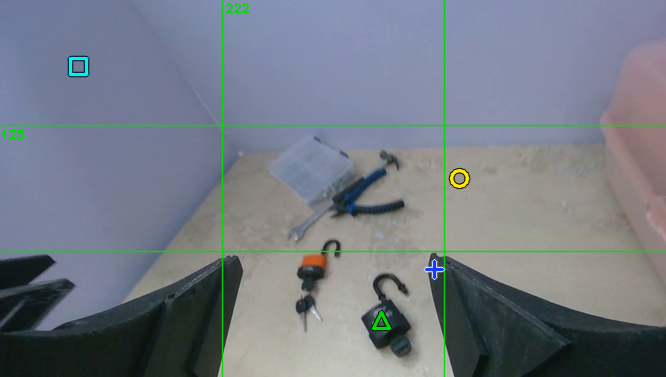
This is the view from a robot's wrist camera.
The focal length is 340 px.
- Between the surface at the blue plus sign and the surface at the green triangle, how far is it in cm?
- 36.3 cm
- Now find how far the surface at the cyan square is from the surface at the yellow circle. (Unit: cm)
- 79.7 cm
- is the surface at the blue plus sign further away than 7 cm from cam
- Yep
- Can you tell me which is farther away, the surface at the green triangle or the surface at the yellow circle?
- The surface at the yellow circle
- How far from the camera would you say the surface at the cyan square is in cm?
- 69.0 cm
